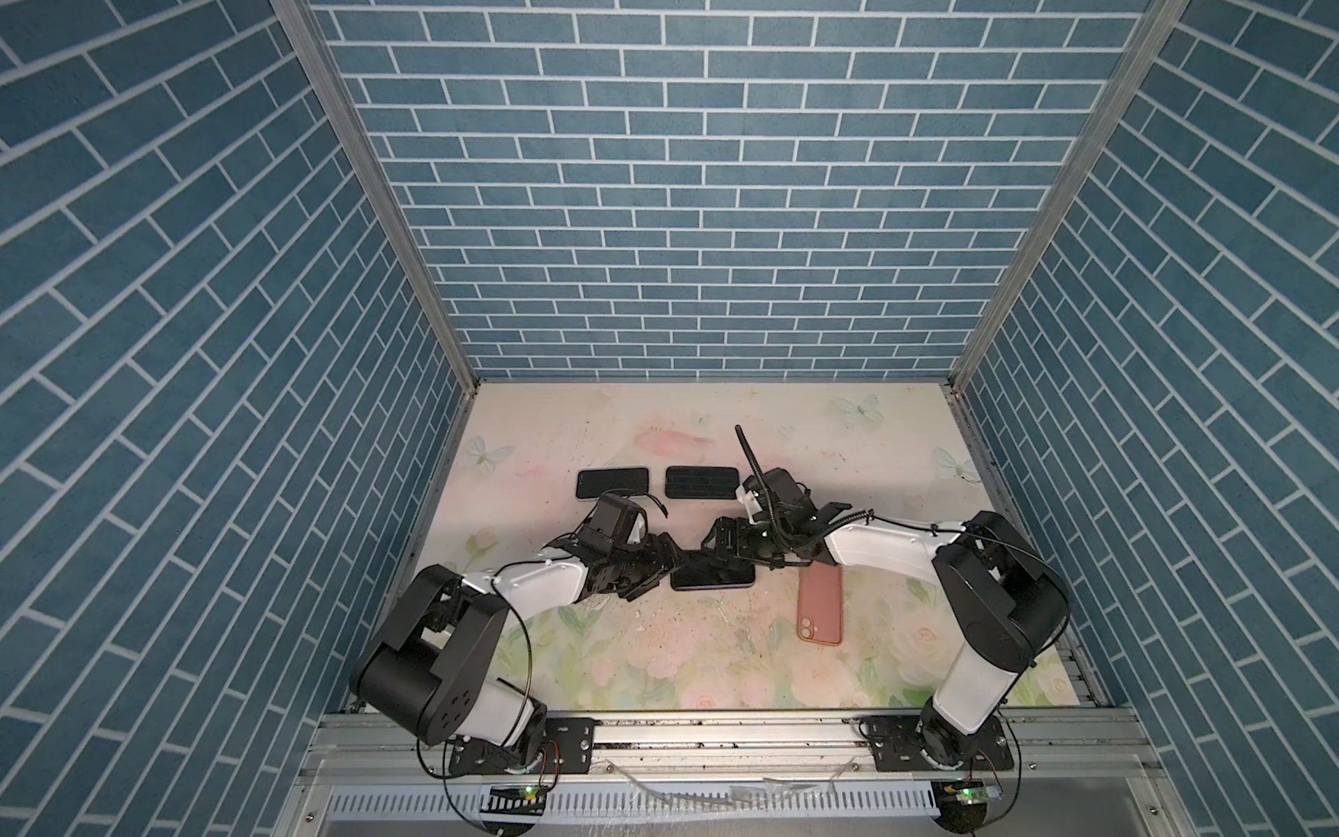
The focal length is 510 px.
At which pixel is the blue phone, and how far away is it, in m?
(591, 483), 1.041 m
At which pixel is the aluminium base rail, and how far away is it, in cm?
(355, 775), 73.5 cm
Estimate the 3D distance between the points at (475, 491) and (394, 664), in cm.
62.8
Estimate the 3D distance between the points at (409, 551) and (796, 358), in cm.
92.4
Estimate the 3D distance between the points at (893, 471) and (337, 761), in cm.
107.0
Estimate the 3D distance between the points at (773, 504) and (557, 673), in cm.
44.4
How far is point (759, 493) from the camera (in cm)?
75.8
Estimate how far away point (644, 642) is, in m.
0.852
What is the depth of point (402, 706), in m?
0.431
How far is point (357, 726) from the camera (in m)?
0.782
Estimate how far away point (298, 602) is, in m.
0.728
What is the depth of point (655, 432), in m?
1.137
